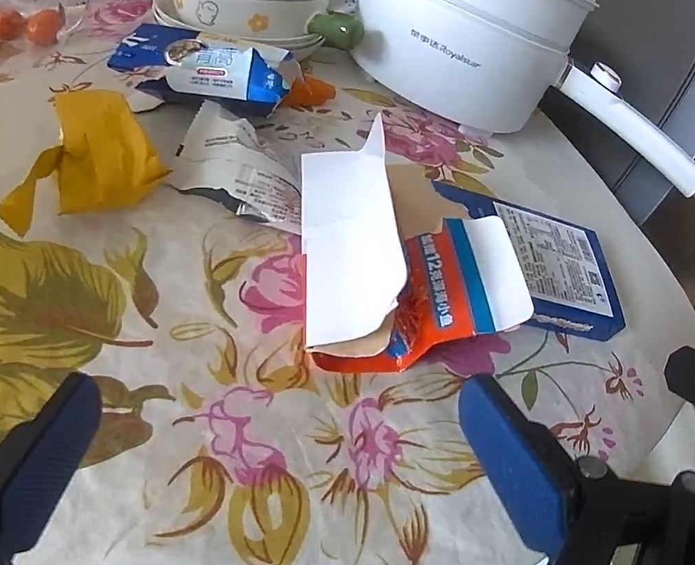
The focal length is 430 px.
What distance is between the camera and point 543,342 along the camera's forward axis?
254mm

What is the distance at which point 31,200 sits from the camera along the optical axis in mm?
166

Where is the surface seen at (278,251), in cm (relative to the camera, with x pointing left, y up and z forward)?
(3.8, 1.7, 23.6)

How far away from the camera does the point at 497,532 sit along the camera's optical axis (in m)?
0.175

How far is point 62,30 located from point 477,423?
455 millimetres

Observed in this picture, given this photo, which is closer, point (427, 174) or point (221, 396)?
point (221, 396)

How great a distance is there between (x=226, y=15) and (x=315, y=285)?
25.0 centimetres

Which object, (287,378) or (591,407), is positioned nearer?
(287,378)

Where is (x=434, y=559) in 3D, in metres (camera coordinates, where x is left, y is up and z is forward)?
(-0.044, -0.125, 0.161)

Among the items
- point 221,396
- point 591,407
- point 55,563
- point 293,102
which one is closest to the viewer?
point 55,563

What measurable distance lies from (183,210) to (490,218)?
0.173 meters

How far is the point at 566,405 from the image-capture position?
230 mm

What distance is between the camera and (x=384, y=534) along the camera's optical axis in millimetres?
164

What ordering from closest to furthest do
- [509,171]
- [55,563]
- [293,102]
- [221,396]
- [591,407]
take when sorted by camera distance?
[55,563] < [221,396] < [591,407] < [293,102] < [509,171]

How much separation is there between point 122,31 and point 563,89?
0.457 m

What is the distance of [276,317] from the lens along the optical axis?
21.2 centimetres

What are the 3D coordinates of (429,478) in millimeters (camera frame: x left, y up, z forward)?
(-41, -92, 184)

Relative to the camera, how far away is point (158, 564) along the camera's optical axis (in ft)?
0.423

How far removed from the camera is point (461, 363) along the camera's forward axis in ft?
0.741

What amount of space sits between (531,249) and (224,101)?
0.736ft

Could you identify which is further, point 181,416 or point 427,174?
point 427,174

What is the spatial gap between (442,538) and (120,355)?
172 mm

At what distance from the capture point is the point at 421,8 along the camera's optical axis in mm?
295
